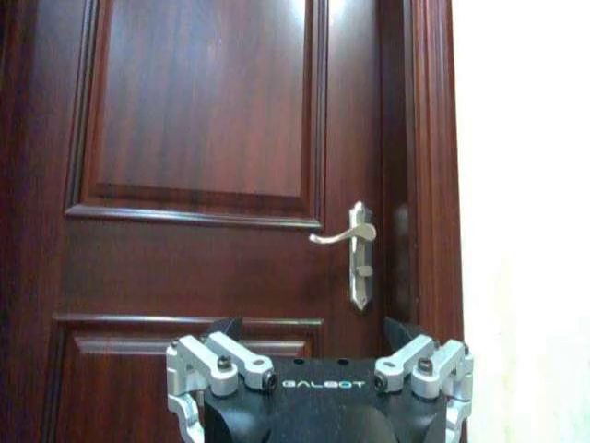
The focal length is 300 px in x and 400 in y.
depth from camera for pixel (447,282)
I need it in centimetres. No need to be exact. Depth: 45 centimetres.
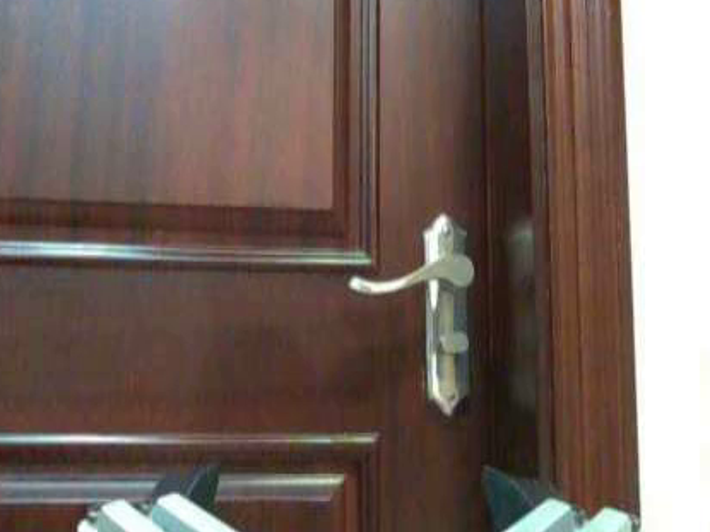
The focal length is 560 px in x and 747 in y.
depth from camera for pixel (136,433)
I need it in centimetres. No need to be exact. Depth: 49 centimetres.
